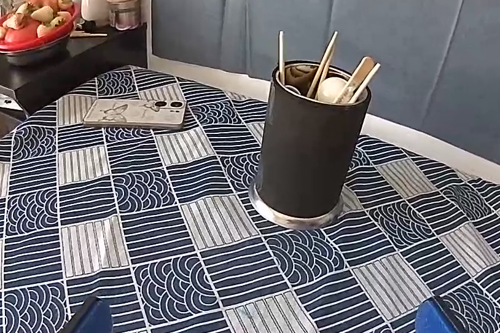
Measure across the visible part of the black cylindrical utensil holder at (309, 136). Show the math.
Physical size ≈ 9.7 cm
Edge pixels: (262, 144), (349, 162)
Apparent size = √((349 - 262)² + (162 - 144)²) = 89 px
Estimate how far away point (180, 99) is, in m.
0.634
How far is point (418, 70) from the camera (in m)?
0.569
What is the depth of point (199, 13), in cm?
67.4
